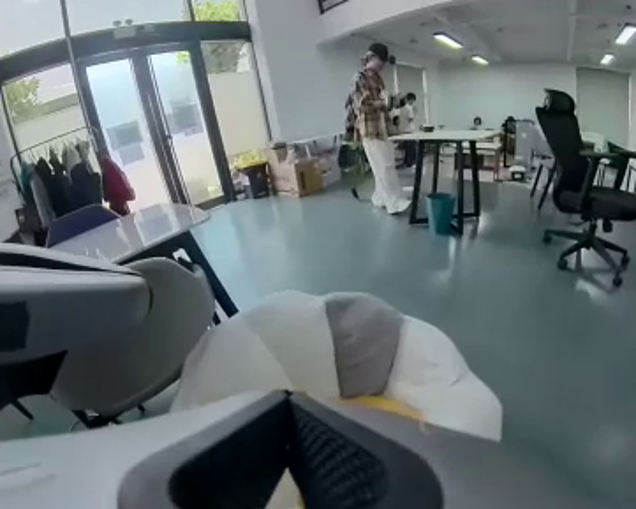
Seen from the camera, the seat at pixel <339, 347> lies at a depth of 0.7 meters.
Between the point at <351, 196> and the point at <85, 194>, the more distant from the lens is the point at <351, 196>.
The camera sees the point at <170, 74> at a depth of 2.8 meters.
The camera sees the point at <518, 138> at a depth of 4.2 meters.
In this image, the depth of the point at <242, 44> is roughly 3.3 meters.
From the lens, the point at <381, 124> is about 2.3 meters away.
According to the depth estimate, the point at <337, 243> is 2.1 meters from the camera.
